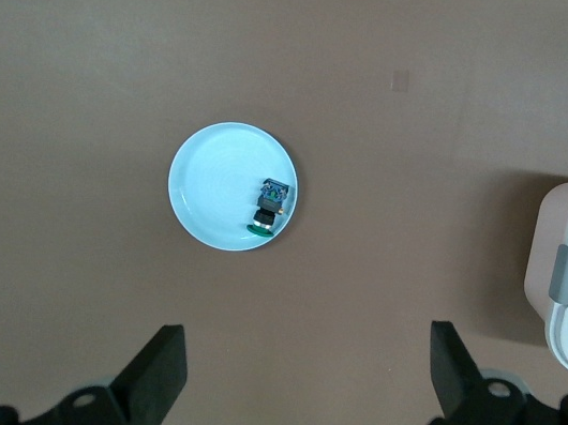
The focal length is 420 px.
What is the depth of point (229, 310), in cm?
62.8
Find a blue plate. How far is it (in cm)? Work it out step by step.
Location: (222, 165)
Endpoints: (168, 186), (296, 186)
Size in pixels = 296 - 168 = 128 px
Real size ≈ 18.3 cm
Depth = focal length * real size / size in pixels = 420 * 18.3 / 128 = 60.0 cm
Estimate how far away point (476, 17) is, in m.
0.571
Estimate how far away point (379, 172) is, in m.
0.599
